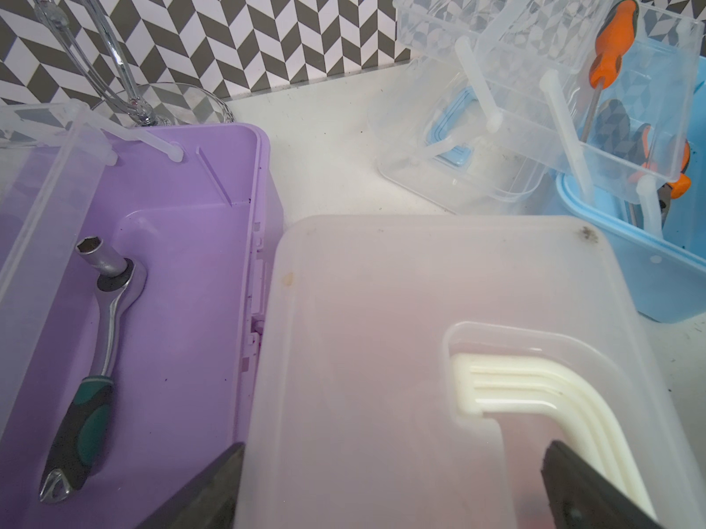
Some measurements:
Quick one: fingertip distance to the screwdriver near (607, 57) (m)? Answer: I estimate 0.328m.
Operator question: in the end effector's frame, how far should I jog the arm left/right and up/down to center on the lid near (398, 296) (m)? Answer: It's 0.010m to the right and 0.026m up in the gripper's frame.
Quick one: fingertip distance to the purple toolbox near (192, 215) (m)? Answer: I estimate 0.267m.
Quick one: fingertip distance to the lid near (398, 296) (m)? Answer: I estimate 0.052m.
